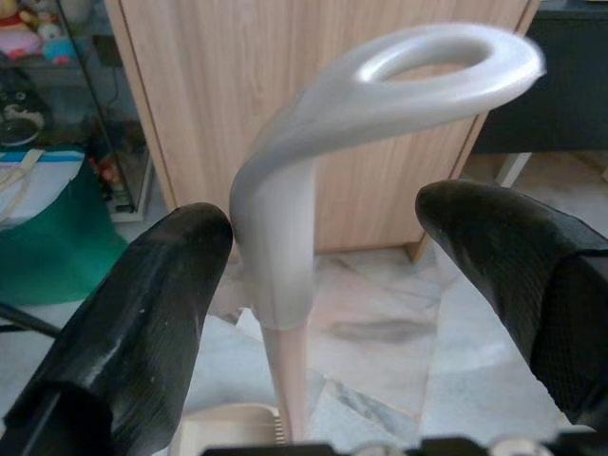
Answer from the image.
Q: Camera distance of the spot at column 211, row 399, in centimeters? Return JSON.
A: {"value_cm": 75.7}
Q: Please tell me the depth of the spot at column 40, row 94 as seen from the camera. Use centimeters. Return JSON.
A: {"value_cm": 94.0}
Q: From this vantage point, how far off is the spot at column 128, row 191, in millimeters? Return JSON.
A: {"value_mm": 963}
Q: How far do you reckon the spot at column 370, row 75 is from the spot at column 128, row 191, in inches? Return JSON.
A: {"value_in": 39.3}
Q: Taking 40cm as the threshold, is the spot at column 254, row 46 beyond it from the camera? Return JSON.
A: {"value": true}
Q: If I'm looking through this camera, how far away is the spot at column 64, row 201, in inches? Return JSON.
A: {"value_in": 29.8}
